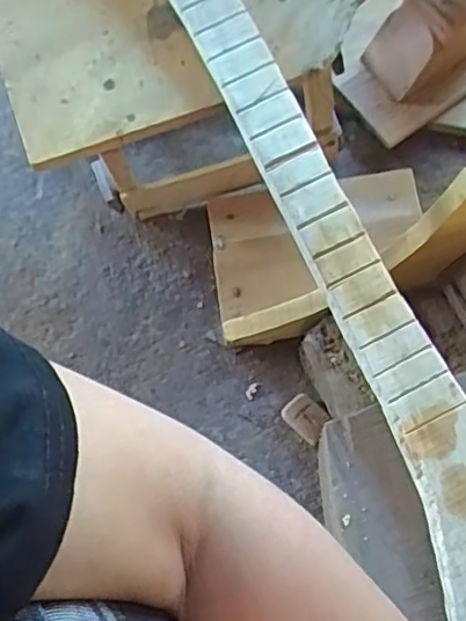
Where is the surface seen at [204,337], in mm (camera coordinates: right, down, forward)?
(-26, 28, 642)

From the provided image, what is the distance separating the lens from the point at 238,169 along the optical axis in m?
0.673

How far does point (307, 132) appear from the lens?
48.2 cm

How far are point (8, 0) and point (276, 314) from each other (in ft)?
1.033

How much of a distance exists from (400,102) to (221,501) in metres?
0.575

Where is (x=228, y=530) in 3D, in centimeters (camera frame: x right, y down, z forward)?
(-0.2, 7.4, 21.8)

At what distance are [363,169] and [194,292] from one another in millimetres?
211

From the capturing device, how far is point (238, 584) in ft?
0.713

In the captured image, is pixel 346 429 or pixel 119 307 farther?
pixel 119 307

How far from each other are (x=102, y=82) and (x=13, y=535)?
0.442 metres

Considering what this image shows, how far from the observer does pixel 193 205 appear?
699mm

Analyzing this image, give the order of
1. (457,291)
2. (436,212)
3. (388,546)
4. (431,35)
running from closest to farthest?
1. (388,546)
2. (436,212)
3. (457,291)
4. (431,35)

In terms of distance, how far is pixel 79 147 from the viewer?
0.522m

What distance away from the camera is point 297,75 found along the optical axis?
1.732 feet

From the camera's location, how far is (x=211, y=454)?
23.4 cm

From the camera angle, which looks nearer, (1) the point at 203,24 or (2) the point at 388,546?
(2) the point at 388,546

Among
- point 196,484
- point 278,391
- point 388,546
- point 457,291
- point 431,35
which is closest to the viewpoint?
point 196,484

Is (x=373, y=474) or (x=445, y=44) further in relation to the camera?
(x=445, y=44)

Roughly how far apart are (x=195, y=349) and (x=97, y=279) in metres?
0.122

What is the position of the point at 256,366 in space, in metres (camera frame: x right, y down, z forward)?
(0.023, 0.054, 0.628)

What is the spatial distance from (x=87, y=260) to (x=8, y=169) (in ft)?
0.432

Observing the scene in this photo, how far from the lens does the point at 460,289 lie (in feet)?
1.750

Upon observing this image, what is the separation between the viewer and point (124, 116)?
52.6cm
